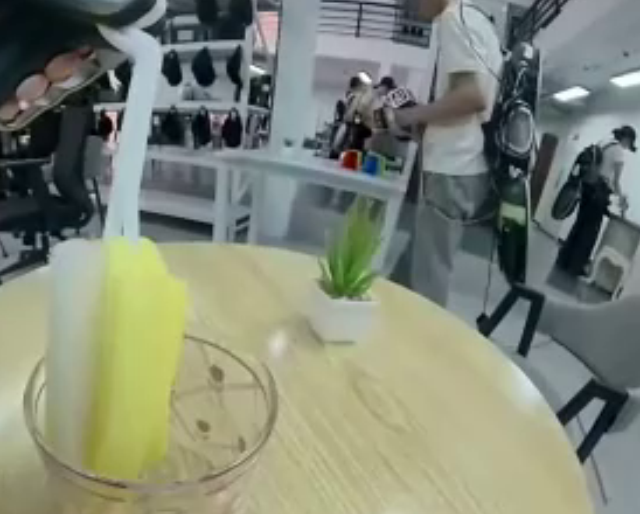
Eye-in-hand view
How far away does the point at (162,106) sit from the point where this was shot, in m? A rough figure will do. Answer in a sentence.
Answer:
In camera coordinates, the point at (162,106) has a depth of 2.6 meters.
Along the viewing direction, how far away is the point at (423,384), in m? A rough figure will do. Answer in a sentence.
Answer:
The point at (423,384) lies at roughly 0.3 meters from the camera.
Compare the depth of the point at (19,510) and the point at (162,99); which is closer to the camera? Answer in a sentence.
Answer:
When the point at (19,510) and the point at (162,99) are compared by distance to the camera, the closer is the point at (19,510).
